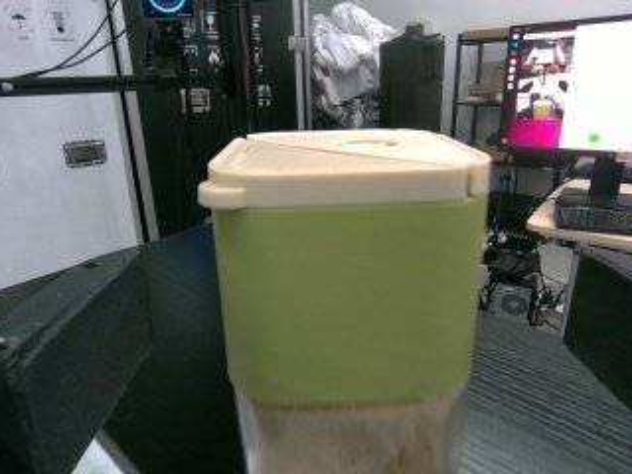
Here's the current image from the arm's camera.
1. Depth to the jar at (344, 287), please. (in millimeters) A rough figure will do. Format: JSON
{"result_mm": 84}
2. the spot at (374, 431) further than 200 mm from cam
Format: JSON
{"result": false}
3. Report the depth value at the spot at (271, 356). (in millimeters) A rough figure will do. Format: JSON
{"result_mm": 90}
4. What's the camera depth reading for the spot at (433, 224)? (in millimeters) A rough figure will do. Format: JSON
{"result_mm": 80}
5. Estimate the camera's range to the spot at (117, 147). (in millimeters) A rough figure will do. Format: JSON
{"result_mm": 1816}
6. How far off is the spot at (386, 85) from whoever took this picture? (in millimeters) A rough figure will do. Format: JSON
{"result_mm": 2260}
